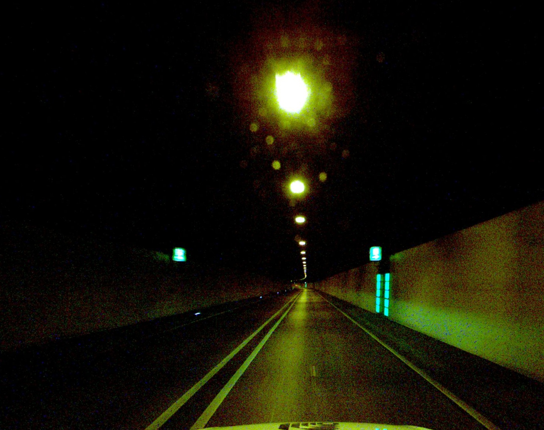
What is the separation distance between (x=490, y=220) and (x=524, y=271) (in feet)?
5.01

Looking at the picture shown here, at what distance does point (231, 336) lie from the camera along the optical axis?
10574 mm

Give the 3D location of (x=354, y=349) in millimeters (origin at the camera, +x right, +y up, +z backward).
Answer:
(1970, -3170, -8319)

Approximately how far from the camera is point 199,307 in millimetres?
21053

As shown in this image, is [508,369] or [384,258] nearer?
[508,369]

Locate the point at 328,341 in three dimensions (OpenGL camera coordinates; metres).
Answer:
(1.53, -3.39, -9.55)

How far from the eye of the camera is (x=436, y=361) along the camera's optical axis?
6.32 m

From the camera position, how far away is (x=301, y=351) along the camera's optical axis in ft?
26.5

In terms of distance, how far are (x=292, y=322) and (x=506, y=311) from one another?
32.8ft

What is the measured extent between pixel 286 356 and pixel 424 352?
2.97 m

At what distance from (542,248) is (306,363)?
4411 mm

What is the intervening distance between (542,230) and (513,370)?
2.22 m

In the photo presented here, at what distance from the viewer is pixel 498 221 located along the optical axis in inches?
249

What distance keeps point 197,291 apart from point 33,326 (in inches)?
485

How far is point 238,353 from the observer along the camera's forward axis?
7.83 metres

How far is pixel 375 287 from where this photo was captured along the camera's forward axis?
1753cm

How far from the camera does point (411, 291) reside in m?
11.4

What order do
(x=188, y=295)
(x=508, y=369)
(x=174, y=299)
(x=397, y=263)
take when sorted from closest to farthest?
(x=508, y=369), (x=397, y=263), (x=174, y=299), (x=188, y=295)

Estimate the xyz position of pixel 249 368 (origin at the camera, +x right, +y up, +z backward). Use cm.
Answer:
(-42, -279, -650)

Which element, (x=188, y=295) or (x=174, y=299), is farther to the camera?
(x=188, y=295)

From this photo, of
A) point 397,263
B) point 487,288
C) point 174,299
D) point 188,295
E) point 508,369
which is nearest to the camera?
point 508,369

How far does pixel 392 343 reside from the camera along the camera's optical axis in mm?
9029

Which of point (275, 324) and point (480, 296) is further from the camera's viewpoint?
point (275, 324)
